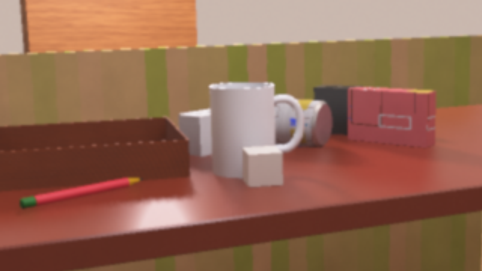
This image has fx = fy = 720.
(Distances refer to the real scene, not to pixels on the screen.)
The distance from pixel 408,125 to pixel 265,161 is 29.9 cm.
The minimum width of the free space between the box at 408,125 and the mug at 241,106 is 19.4 cm.
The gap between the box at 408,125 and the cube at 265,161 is 26.0 cm.
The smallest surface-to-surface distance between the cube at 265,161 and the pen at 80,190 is 11.4 cm.
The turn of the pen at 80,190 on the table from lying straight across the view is 42°.
